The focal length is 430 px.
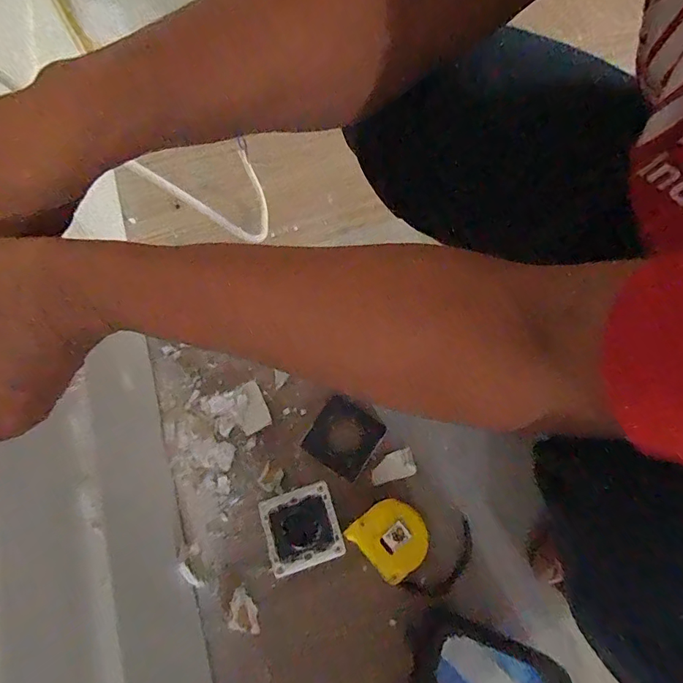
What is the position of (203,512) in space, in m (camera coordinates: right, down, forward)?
(-0.168, 0.209, 0.519)

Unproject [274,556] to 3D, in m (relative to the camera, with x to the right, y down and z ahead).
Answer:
(-0.074, 0.238, 0.472)

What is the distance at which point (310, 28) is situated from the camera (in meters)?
0.242

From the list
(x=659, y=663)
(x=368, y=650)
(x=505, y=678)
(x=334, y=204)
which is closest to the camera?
(x=659, y=663)

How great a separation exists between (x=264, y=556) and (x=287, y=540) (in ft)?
0.180

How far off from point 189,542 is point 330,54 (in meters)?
0.509

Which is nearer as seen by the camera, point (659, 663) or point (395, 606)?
point (659, 663)

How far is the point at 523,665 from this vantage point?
41.3cm

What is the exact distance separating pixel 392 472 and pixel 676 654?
0.345 metres

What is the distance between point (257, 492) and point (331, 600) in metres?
0.150

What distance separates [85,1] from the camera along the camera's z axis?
0.774m

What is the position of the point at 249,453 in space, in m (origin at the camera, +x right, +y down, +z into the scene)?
(-0.118, 0.143, 0.545)

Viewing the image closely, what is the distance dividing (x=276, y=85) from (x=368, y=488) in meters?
0.438

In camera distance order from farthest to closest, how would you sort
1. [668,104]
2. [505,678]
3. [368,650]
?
[368,650] > [505,678] > [668,104]

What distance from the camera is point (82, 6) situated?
30.48 inches

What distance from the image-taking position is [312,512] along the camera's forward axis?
0.488 m

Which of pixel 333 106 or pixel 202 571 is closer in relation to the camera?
pixel 333 106

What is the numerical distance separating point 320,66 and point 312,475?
433 millimetres

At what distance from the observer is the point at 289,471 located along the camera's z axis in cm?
53.6

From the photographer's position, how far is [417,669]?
0.438m

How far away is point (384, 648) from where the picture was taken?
1.503 ft

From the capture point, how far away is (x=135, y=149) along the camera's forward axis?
229 mm

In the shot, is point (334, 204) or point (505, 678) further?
point (334, 204)
